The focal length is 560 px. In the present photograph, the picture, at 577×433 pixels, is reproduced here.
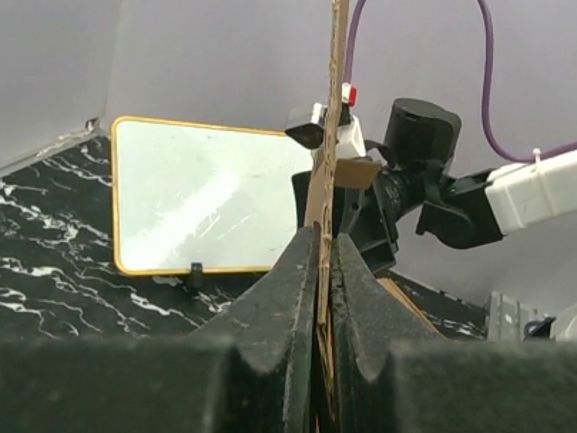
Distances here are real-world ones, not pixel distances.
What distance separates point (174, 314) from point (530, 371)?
0.668 meters

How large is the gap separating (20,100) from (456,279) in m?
0.719

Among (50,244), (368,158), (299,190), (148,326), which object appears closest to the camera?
(368,158)

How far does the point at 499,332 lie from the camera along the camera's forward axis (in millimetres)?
813

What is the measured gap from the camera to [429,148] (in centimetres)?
53.5

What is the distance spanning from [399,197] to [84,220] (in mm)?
448

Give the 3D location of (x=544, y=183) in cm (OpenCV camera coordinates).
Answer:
(23.4, -3.0, 49.2)

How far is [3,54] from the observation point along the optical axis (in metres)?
0.758

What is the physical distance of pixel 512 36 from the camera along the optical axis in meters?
0.709

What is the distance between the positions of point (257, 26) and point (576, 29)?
0.458m

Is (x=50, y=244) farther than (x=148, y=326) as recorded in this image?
Yes

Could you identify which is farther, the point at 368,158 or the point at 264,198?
the point at 264,198

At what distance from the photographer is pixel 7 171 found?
81.9 centimetres

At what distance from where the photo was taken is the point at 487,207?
0.522 meters

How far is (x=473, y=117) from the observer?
0.776 metres

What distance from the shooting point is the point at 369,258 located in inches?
19.52

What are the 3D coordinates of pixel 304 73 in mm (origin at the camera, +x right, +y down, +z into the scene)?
(25, -222, 853)

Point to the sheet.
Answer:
(339, 43)
